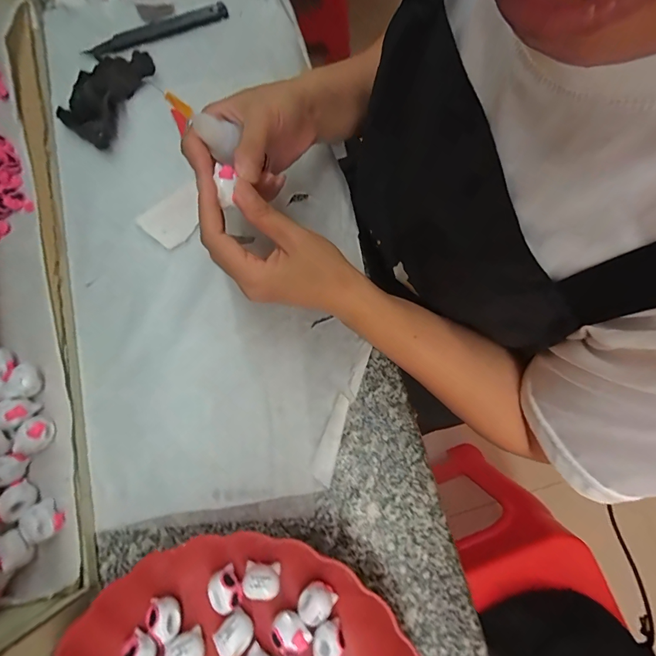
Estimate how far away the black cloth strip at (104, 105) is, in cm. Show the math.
Edge pixels: (137, 50), (81, 138)
True span ≈ 9.9 cm
Apparent span = √((137 − 81)² + (138 − 50)²) = 104 px
Focal length ≈ 370 px
Distance = focal length × true span / apparent span = 370 × 9.9 / 104 = 35.2 cm
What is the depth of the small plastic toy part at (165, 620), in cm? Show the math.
Edge pixels: (163, 596), (163, 645)
True span ≈ 3.4 cm
Apparent span = 645 − 596 = 49 px
Distance = focal length × true span / apparent span = 370 × 3.4 / 49 = 25.7 cm
